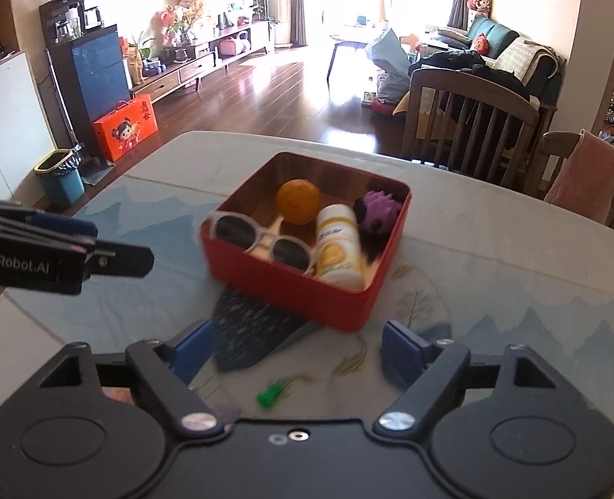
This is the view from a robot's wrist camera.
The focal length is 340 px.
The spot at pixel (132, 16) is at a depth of 79 inches.
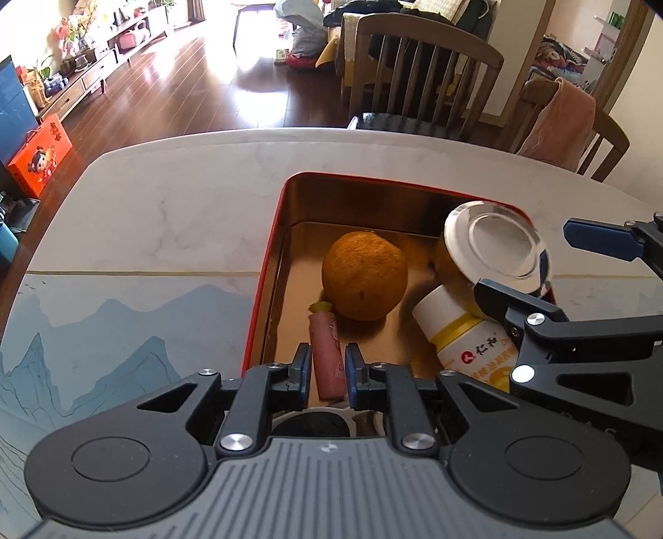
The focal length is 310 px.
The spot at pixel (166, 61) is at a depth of 85 inches.
